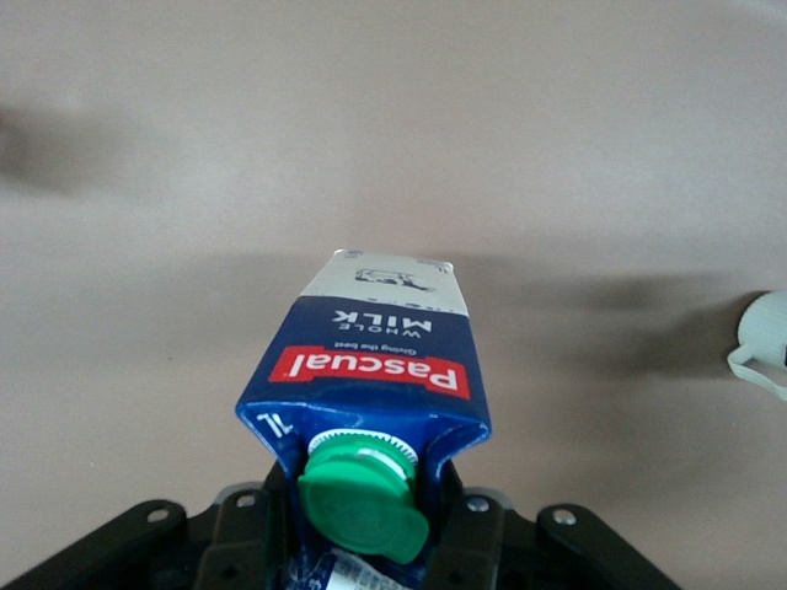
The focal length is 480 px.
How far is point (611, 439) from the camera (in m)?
0.532
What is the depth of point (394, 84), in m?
0.459
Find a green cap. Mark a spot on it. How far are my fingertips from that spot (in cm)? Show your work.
Where the fingertips would meet: at (367, 480), depth ≈ 16.4 cm
Green cap: at (357, 482), depth ≈ 12.0 cm
Forward = object depth − fingertip depth = 12.0 − 16.4 = -4.4 cm
Right of the fingertips ≈ 0.0 cm
Down from the fingertips ≈ -1.6 cm
Distance = √(forward² + right² + down²) = √((-4.4)² + 0.0² + (-1.6)²) = 4.7 cm
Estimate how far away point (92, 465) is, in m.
0.529
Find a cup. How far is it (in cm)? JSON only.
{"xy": [764, 322], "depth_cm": 45.5}
